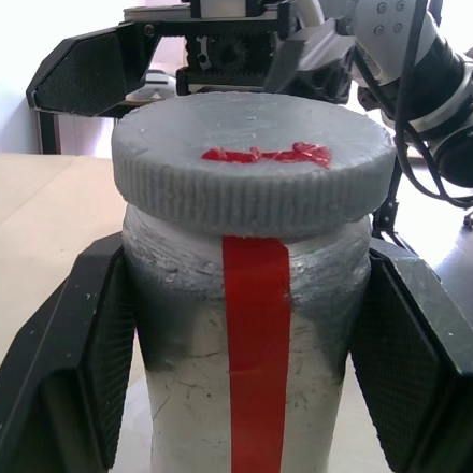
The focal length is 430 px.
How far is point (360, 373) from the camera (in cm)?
8.4
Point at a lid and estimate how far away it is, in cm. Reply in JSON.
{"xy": [251, 173], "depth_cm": 5.8}
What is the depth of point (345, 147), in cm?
6.6
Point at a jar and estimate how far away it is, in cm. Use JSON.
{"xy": [251, 388], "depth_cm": 7.3}
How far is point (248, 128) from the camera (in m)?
0.074
